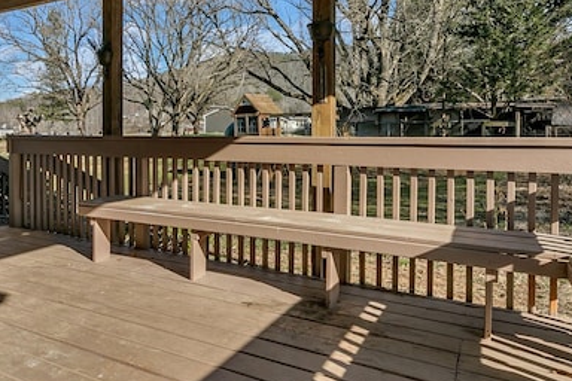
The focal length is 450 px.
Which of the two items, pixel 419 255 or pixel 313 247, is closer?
pixel 419 255

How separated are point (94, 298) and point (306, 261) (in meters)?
1.36

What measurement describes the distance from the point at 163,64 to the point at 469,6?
271 inches

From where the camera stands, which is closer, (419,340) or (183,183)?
(419,340)

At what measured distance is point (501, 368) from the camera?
6.55 ft

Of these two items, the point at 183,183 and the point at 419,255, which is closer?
the point at 419,255

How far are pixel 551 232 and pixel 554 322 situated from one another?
1.51 ft

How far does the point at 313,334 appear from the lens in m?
2.26

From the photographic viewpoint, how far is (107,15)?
13.0 feet

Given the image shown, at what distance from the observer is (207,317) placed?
2.41 metres

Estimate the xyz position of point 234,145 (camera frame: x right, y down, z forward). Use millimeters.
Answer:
(-385, -343, 3250)

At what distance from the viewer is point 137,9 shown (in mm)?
9651

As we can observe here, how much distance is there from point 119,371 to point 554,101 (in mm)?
9733

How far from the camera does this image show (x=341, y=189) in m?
2.99

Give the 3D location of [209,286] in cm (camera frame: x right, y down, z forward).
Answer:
(-50, 60, 288)

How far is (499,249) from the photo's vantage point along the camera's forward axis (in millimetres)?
2106

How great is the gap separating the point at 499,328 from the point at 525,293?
66.9 inches

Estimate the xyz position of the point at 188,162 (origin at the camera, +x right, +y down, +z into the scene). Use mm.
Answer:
(-811, -236, 3627)

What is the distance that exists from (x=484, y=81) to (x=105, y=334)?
9539mm

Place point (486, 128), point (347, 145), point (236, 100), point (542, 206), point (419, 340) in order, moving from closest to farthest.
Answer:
point (419, 340), point (347, 145), point (542, 206), point (486, 128), point (236, 100)

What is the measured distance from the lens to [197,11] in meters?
9.66

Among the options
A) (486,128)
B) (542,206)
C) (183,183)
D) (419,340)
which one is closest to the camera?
(419,340)

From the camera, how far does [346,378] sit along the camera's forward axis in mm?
1879
